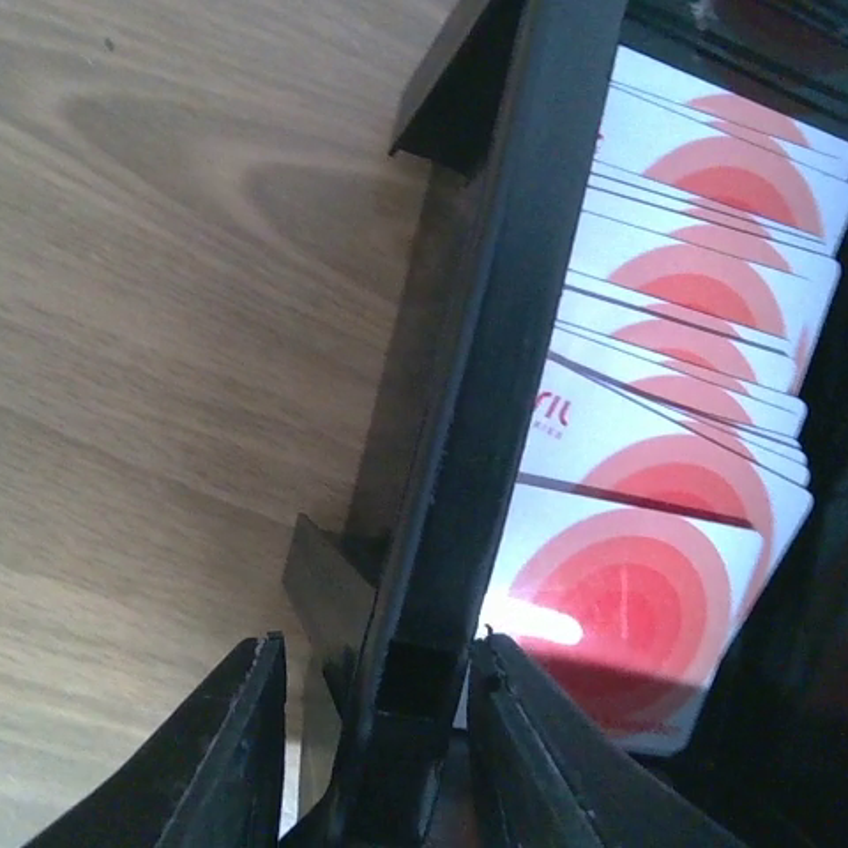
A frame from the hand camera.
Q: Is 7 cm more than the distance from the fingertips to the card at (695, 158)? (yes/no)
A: No.
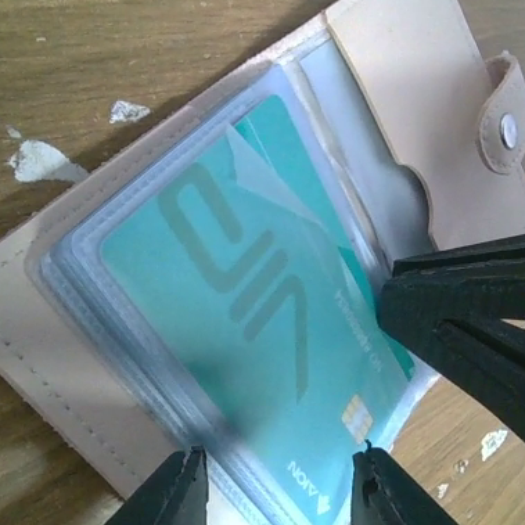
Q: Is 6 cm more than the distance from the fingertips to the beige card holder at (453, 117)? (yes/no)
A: No.
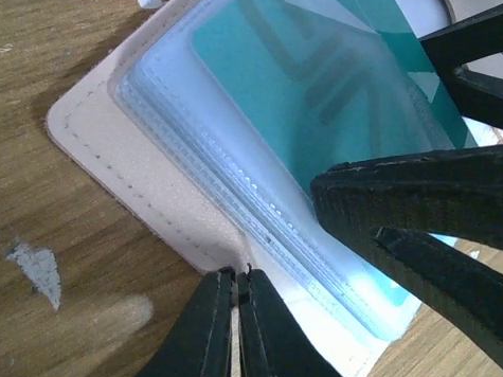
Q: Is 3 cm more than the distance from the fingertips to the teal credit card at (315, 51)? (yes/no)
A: No.
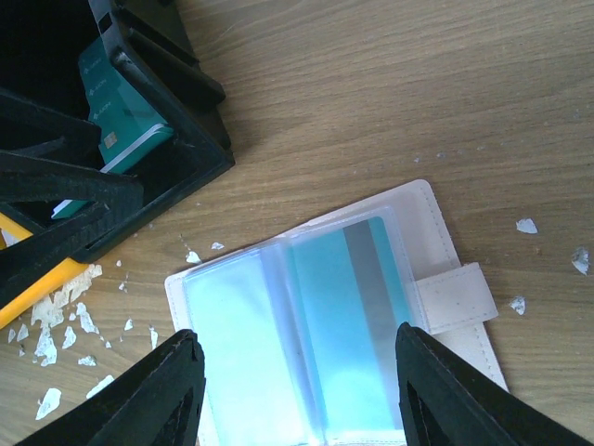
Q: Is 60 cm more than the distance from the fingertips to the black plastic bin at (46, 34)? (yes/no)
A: Yes.
